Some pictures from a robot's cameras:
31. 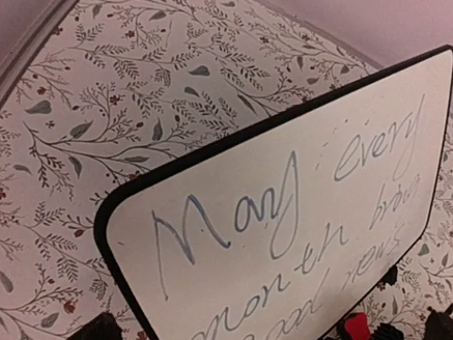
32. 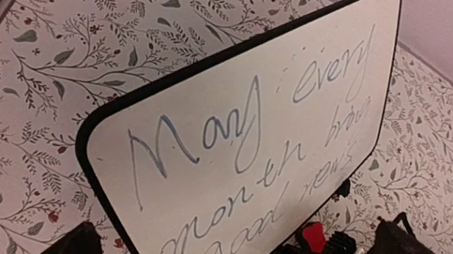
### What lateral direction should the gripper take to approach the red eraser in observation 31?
right

